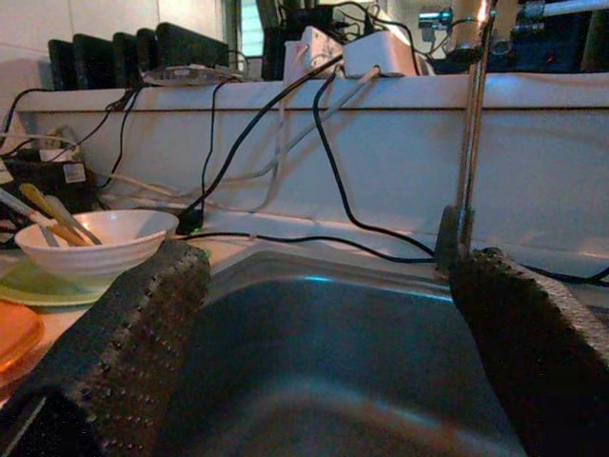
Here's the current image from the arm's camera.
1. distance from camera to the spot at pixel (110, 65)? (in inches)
It's roughly 30.8 in from the lens.
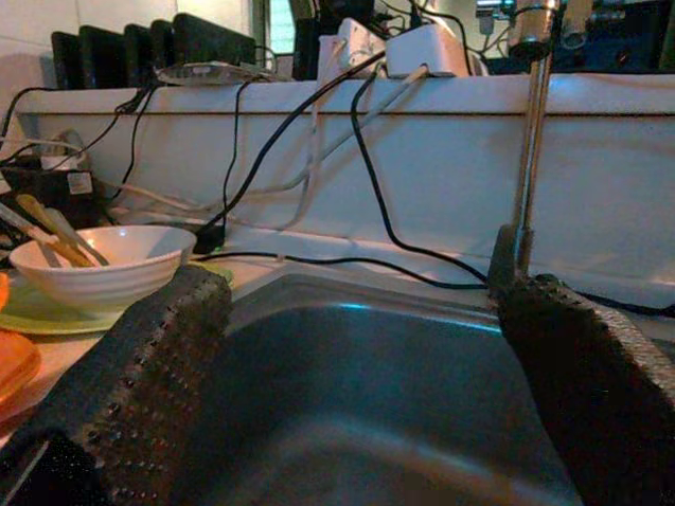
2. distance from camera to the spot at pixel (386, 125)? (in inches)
It's roughly 19.3 in from the lens.
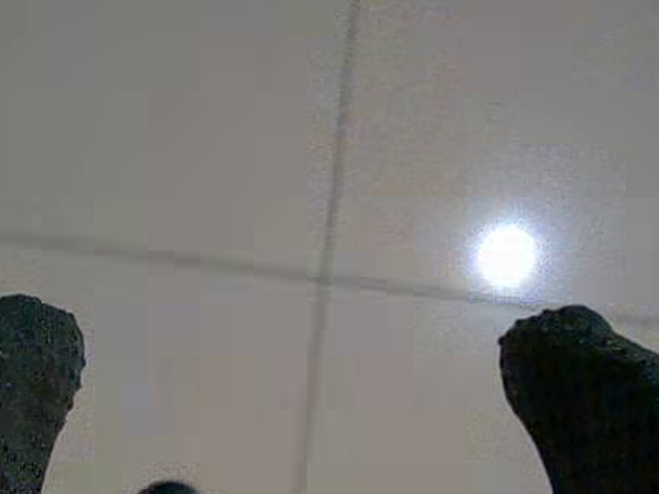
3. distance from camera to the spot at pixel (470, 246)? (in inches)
It's roughly 26.8 in from the lens.
